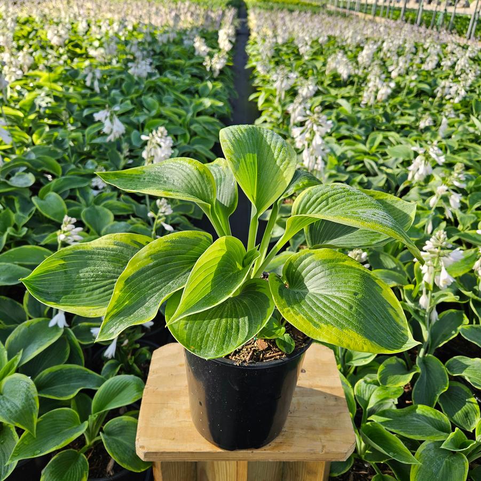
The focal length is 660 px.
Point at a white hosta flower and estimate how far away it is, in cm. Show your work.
Position in the image: (157, 146)
Endpoints: (148, 164), (165, 127)
Span in pixels = sqrt((165 - 148)^2 + (164 - 127)^2) = 41 px
Physical span ≈ 10.6 cm
Distance from the camera = focal length * physical span / span in pixels = 660 * 10.6 / 41 = 170.6 cm
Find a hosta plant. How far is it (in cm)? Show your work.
Position in the image: (234, 269)
Endpoints: (23, 280), (418, 251)
Span in pixels = sqrt((418 - 23)^2 + (280 - 251)^2) = 396 px
Physical span ≈ 50.6 cm
Distance from the camera = focal length * physical span / span in pixels = 660 * 50.6 / 396 = 84.3 cm
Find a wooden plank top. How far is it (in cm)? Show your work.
Position in the image: (294, 441)
Endpoints: (139, 415), (350, 417)
Span in pixels = sqrt((350 - 139)^2 + (417 - 415)^2) = 211 px
Physical span ≈ 33.4 cm
Distance from the camera = focal length * physical span / span in pixels = 660 * 33.4 / 211 = 104.5 cm
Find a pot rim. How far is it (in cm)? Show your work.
Position in the image: (258, 363)
Endpoints: (186, 352), (306, 350)
Span in pixels = sqrt((306 - 186)^2 + (352 - 350)^2) = 120 px
Physical span ≈ 16.0 cm
Distance from the camera = focal length * physical span / span in pixels = 660 * 16.0 / 120 = 88.0 cm
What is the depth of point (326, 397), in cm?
109.3
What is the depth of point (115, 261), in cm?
87.4
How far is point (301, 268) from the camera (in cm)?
86.2
